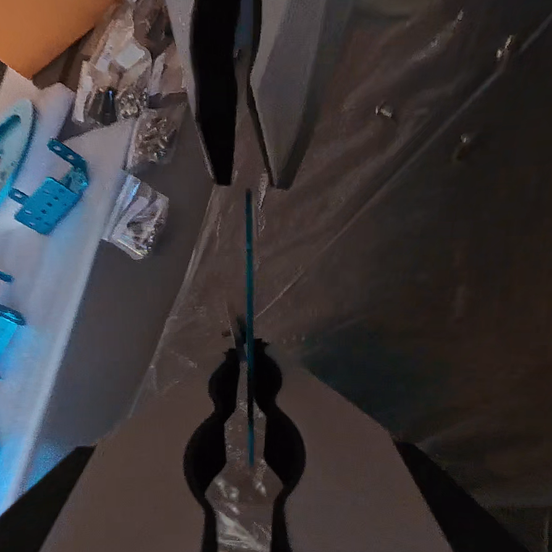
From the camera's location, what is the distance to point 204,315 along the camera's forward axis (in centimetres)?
23.1

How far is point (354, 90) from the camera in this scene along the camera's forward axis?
237mm

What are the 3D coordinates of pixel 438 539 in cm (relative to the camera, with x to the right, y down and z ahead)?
(2.5, 4.1, 6.9)

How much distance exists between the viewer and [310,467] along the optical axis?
0.09 meters

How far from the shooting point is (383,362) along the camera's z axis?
0.17 meters

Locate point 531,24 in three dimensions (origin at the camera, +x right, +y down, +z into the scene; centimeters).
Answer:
(8.4, -7.7, 19.7)

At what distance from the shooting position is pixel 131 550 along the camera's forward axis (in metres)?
0.07

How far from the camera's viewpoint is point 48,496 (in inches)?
2.95

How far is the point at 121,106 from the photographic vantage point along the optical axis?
360 mm

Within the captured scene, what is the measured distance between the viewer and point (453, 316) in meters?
0.16

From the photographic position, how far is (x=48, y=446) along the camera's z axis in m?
0.27
